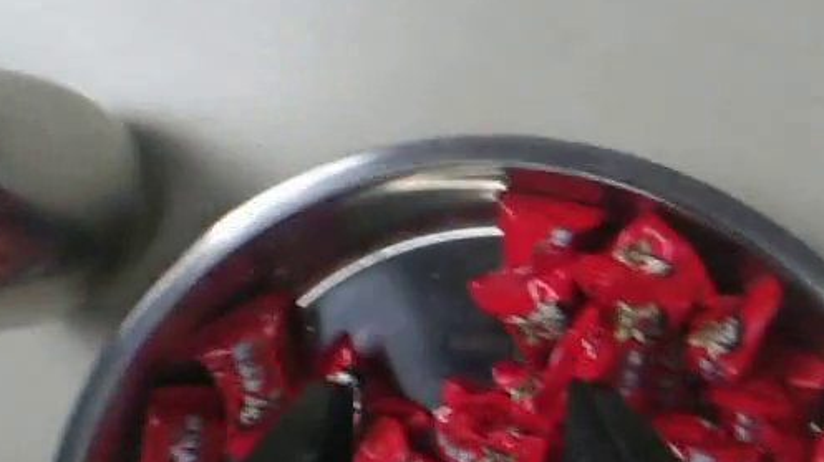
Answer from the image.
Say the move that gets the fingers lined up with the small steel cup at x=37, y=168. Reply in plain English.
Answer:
Lining the jaws up with the small steel cup at x=37, y=168 requires a translation of 9.9 cm left and 1.6 cm up.
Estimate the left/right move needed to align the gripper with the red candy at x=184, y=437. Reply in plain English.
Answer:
To line the gripper up with the red candy at x=184, y=437, it needs to move 7.6 cm left.
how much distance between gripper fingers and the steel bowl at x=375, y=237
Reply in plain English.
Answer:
The distance from the fingertips to the steel bowl at x=375, y=237 is 11.7 cm.
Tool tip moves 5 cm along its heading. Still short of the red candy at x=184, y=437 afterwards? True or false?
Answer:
true
